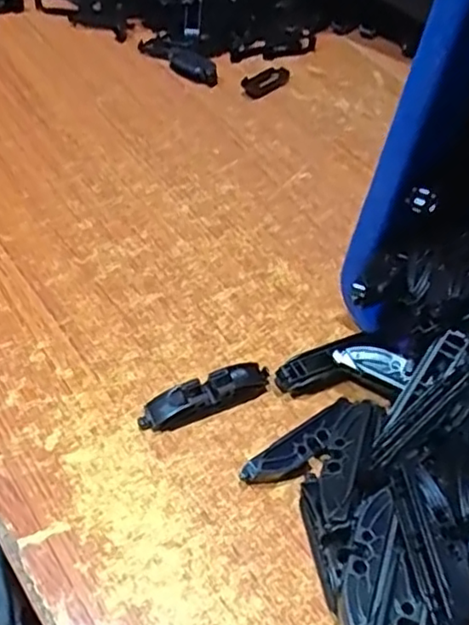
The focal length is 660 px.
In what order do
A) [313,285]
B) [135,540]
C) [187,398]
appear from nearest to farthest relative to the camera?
[135,540] → [187,398] → [313,285]

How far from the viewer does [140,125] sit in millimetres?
568

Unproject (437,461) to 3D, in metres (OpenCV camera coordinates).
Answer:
(0.105, 0.078, 0.342)

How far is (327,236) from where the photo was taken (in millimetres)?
505

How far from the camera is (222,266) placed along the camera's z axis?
1.541 feet

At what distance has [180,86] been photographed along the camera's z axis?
615mm

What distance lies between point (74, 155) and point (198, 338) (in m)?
0.207

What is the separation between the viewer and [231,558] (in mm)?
333

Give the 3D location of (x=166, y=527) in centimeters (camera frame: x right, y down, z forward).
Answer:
(-3.6, 11.3, 33.9)

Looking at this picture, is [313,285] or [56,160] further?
[56,160]

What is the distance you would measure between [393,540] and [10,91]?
19.14 inches

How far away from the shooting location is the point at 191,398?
0.373 m

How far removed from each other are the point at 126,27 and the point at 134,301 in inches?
13.97

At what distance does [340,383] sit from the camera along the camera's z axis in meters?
0.412

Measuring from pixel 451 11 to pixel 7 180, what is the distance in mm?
342

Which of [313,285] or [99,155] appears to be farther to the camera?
[99,155]

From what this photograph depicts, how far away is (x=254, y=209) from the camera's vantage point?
514 millimetres

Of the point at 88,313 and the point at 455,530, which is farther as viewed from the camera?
the point at 88,313

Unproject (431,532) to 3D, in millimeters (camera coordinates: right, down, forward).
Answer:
(92, 102, 302)

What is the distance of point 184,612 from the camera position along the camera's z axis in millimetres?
312

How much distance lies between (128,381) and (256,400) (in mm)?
79

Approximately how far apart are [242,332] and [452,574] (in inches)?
7.79

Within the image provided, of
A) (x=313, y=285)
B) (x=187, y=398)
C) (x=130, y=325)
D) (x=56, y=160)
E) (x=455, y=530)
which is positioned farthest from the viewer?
(x=56, y=160)
